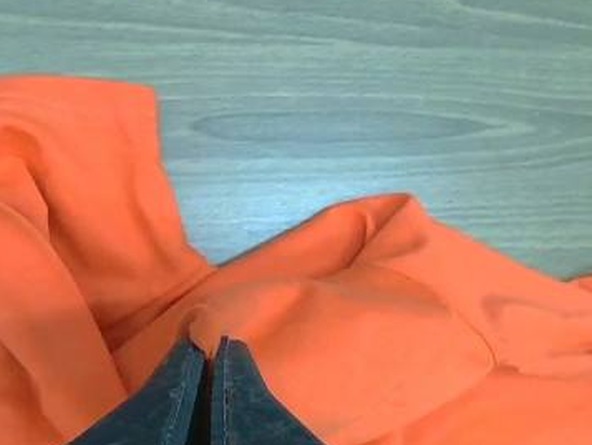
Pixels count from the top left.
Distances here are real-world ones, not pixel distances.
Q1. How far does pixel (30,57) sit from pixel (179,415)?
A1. Taking depth into account, pixel (179,415) and pixel (30,57) are 21.5 centimetres apart.

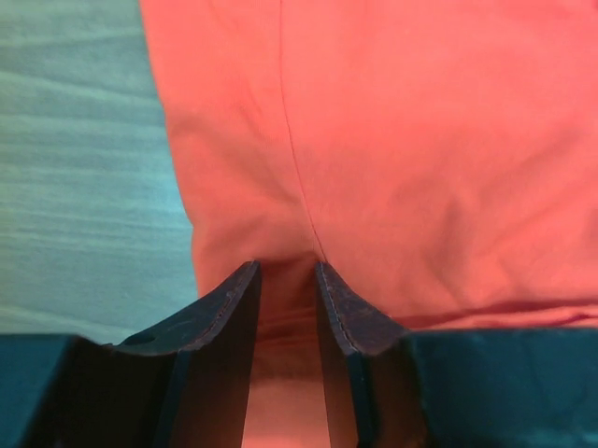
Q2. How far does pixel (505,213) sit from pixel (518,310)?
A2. Taking depth into account, pixel (518,310) and pixel (505,213) are 3.9 centimetres apart.

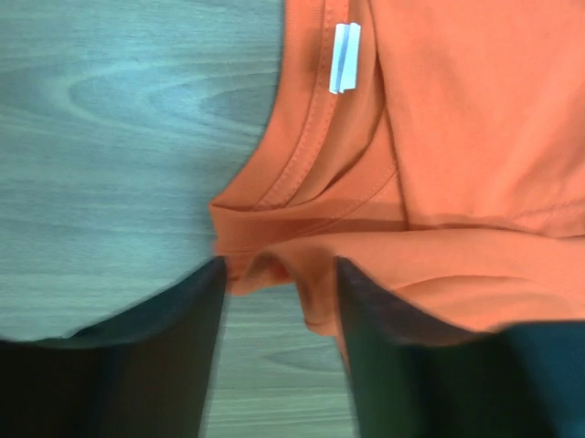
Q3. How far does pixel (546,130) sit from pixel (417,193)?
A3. Taking depth into account, pixel (417,193) and pixel (546,130) are 7.3 centimetres apart.

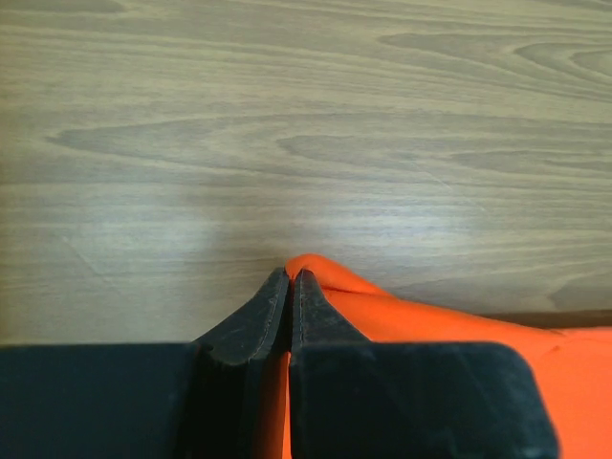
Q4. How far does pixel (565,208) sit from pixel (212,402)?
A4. Taking depth into account, pixel (212,402) and pixel (565,208) are 29.7 centimetres apart.

